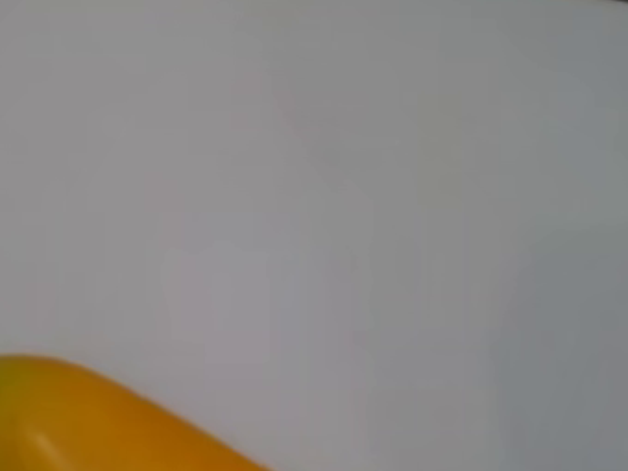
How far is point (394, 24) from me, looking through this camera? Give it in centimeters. 46.0
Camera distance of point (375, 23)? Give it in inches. 18.0
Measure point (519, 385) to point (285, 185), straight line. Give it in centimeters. 9.8
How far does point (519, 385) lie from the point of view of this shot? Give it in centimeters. 32.3
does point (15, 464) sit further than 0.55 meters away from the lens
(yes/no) No.
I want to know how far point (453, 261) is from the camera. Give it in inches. 14.0
